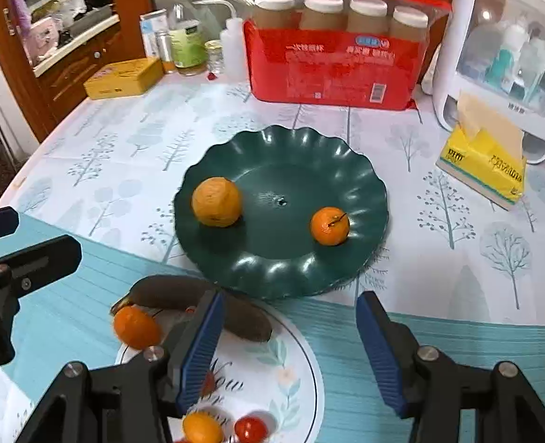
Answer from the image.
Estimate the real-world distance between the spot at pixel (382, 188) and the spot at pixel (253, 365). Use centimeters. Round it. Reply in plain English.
Roughly 24 cm in a straight line.

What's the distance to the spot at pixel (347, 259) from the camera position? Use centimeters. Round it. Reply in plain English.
I'd estimate 28 cm.

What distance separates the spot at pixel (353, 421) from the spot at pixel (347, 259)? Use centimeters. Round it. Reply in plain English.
The distance is about 16 cm.

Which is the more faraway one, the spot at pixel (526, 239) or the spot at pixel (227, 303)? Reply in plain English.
That would be the spot at pixel (526, 239).

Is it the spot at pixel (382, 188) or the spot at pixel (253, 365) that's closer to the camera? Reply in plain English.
The closer one is the spot at pixel (253, 365).

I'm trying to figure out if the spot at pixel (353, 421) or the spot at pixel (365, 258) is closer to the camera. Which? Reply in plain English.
The spot at pixel (353, 421) is in front.

